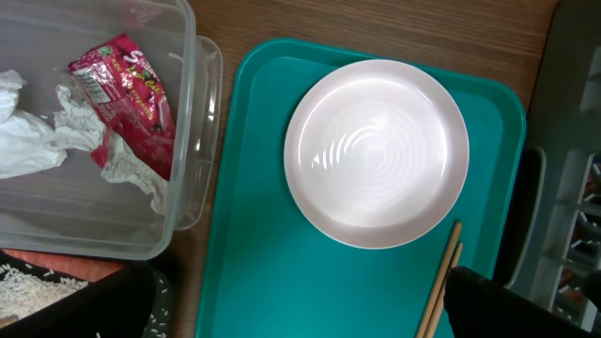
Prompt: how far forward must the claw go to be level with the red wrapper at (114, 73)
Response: about 20.9 centimetres

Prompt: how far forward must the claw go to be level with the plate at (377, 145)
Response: about 22.4 centimetres

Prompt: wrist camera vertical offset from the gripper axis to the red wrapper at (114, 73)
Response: up 3.1 centimetres

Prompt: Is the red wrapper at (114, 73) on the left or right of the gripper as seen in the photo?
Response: left

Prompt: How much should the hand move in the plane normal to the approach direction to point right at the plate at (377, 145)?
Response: right 7.8 centimetres, then down 4.4 centimetres

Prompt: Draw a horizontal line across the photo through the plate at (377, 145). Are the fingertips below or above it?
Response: below

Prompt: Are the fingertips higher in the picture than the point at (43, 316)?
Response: yes

